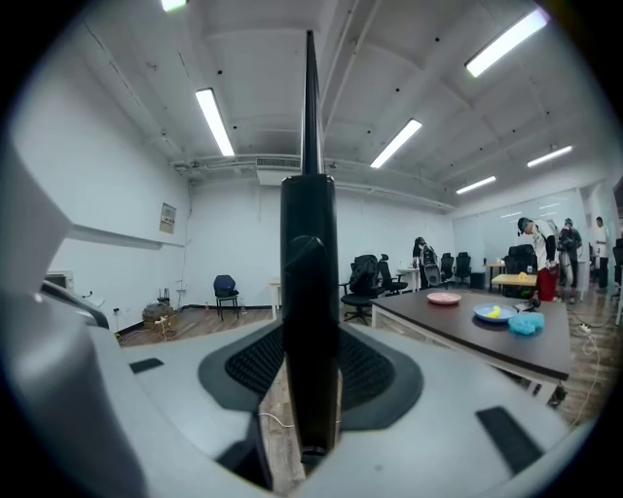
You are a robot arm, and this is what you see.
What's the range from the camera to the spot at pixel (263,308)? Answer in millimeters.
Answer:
The depth is 2978 mm.
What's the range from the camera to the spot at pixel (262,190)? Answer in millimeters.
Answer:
The depth is 3168 mm.
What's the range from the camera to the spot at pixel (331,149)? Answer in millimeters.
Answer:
The depth is 2924 mm.
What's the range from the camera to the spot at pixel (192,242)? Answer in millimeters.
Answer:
The depth is 2759 mm.
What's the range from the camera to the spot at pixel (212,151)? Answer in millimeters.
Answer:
The depth is 2302 mm.
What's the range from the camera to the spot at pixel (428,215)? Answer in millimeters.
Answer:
The depth is 3959 mm.
